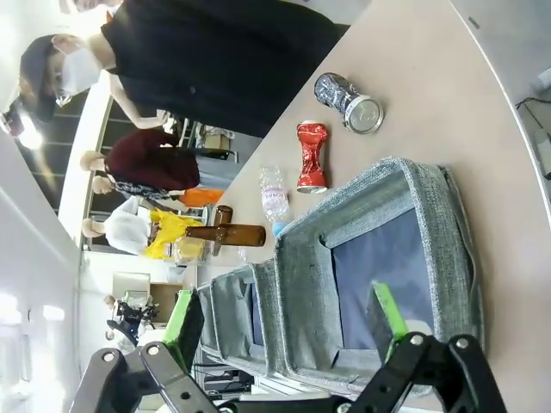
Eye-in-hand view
Pixel x=540, y=284 and pixel x=161, y=363: which is further from the camera? -> pixel x=540, y=284
I'm trying to figure out if pixel x=322, y=284 or pixel x=364, y=265 is closer to the camera. Which? -> pixel x=364, y=265
Let me check the distance from pixel x=263, y=148 to pixel x=540, y=284. Report lengths in centimeters. -> 71.3
Give the depth of pixel x=44, y=88 relative to the camera. Report lengths in centimeters. -> 57.4
Pixel x=263, y=148 — depth (centimeters)? -> 81.6
Checking: how far is pixel x=364, y=265 from pixel x=44, y=88 (centimeters)? -> 80.6
